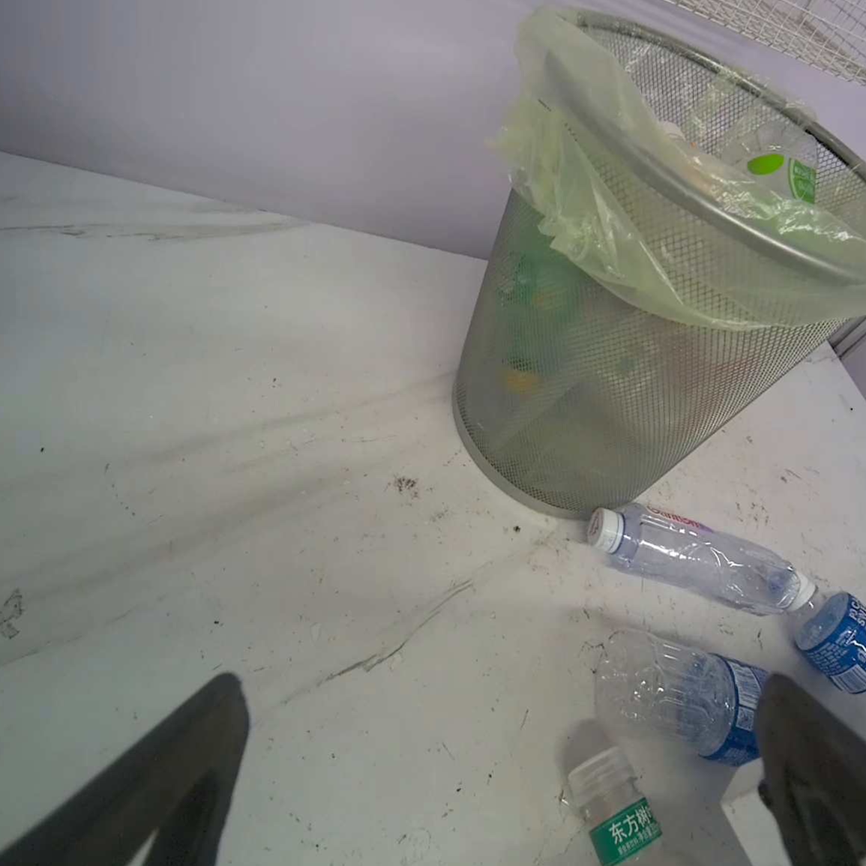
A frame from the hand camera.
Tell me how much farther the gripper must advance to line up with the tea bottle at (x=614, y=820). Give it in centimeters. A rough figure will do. about 10 cm
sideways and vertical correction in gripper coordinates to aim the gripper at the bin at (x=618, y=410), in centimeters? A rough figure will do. 8 cm right, 6 cm down
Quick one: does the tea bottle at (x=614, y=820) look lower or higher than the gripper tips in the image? lower
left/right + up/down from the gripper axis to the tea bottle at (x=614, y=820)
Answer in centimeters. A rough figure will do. 7 cm right, 24 cm down
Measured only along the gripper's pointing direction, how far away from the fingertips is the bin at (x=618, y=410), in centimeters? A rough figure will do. about 24 cm
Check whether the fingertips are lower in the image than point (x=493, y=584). yes
